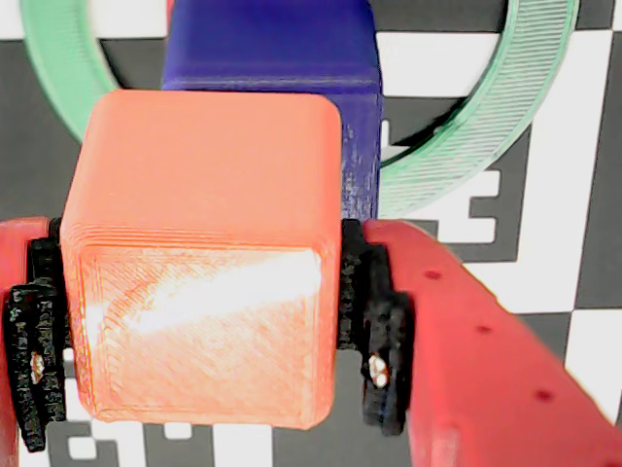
Edge to edge, how wide is the orange cube at <201, 226>? Measure in cm. Answer: My estimate is 5 cm.
Pick the farther one: the orange cube at <201, 226> or the checkered marker board. Answer: Probably the checkered marker board.
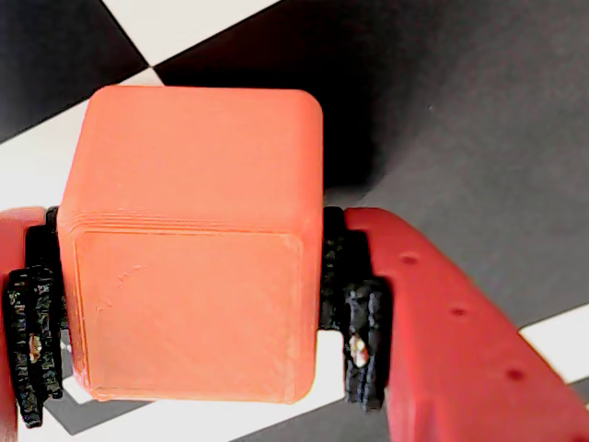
Pick the farther one: the orange cube at <190, 223> or the checkered marker board. Answer: Probably the checkered marker board.
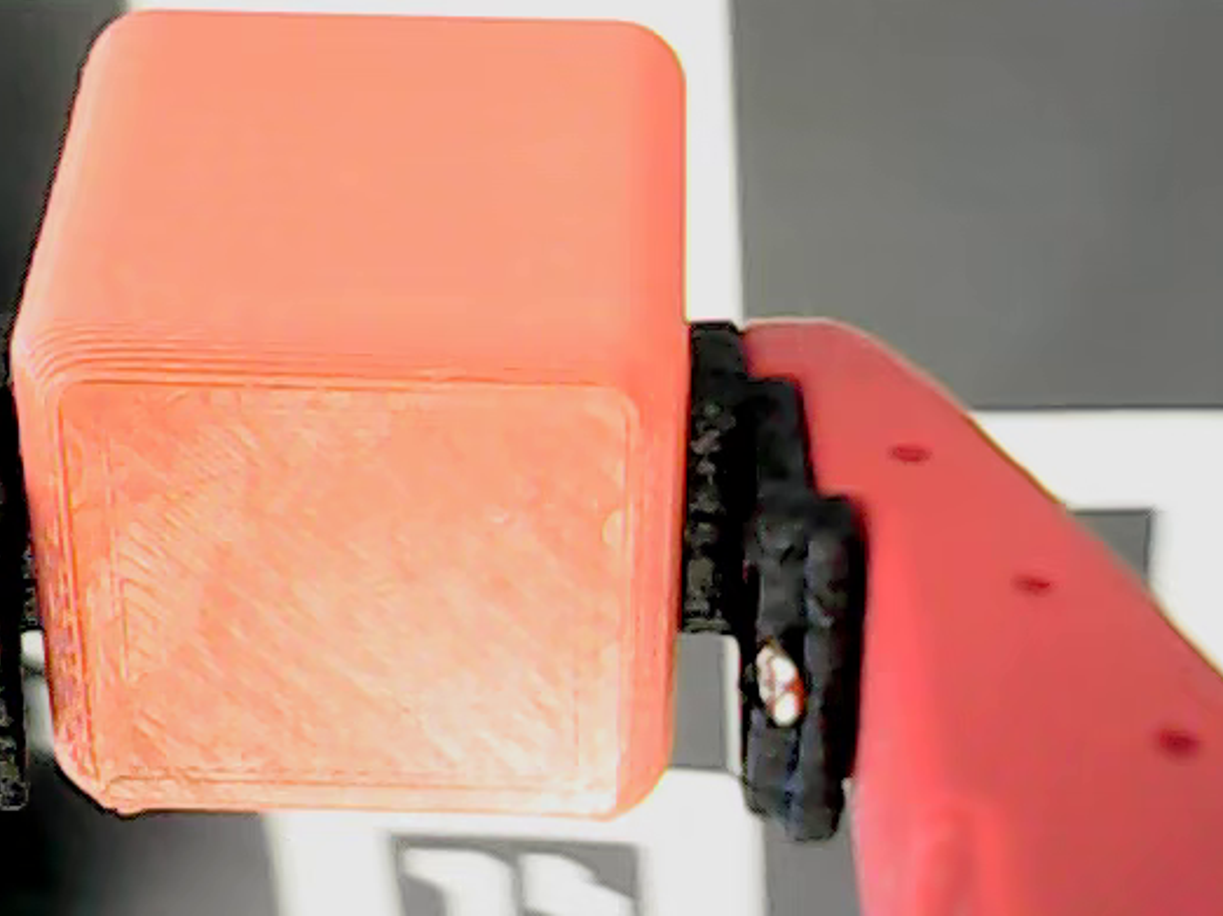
Pick the farther one: the orange cube at <352, 347> or the checkered marker board. Answer: Probably the checkered marker board.
